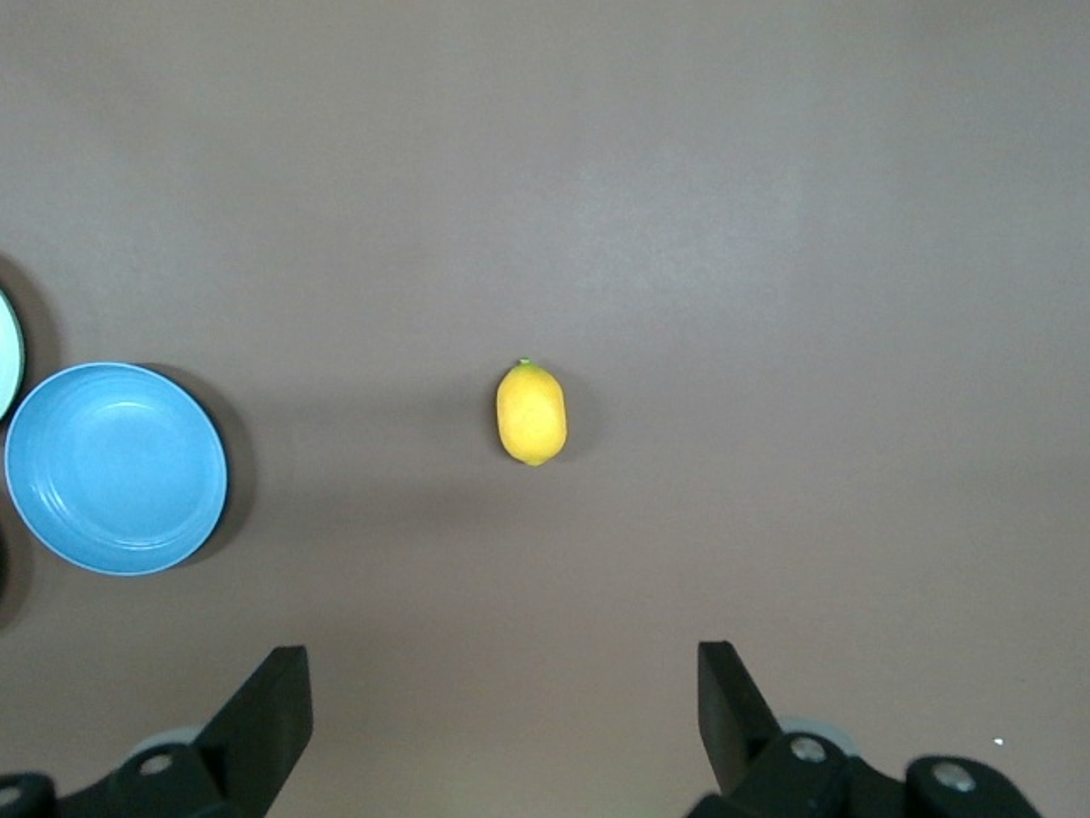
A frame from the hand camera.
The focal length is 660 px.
### in the frame, does the lemon sit left or right of the blue plate located at (114, 460)?
Right.

### In terms of width, is the lemon larger than 9 centimeters? Return a boolean.
False

